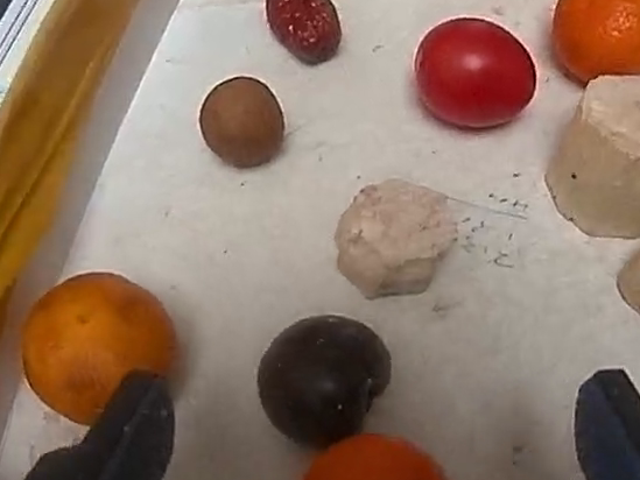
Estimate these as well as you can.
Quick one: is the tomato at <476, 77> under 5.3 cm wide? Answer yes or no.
yes
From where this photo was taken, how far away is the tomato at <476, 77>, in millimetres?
181
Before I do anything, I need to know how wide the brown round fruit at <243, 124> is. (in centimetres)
2.1
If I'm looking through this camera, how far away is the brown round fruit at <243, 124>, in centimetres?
17.1
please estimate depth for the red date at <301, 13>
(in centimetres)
20.0
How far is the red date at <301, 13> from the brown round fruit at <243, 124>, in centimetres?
4.6
